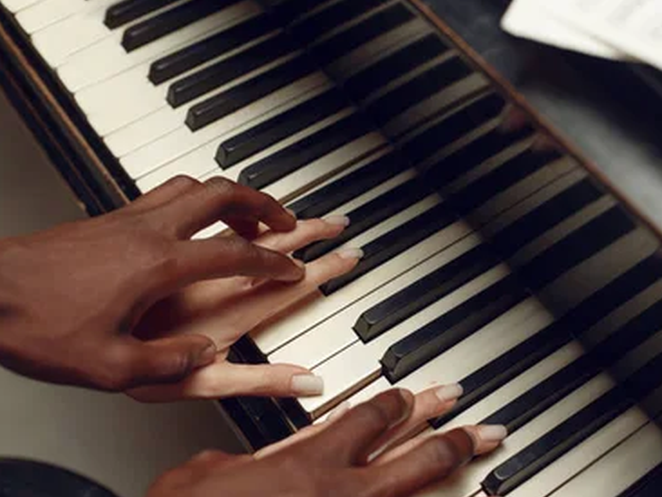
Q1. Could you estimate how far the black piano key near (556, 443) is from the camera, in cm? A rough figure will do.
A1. Roughly 68 centimetres.

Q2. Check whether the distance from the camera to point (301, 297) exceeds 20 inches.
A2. Yes.

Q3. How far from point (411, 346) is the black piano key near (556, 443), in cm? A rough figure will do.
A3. My estimate is 9 centimetres.

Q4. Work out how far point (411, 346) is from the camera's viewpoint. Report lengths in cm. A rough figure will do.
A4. Looks like 70 centimetres.

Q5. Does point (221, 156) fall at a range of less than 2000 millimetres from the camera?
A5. Yes.

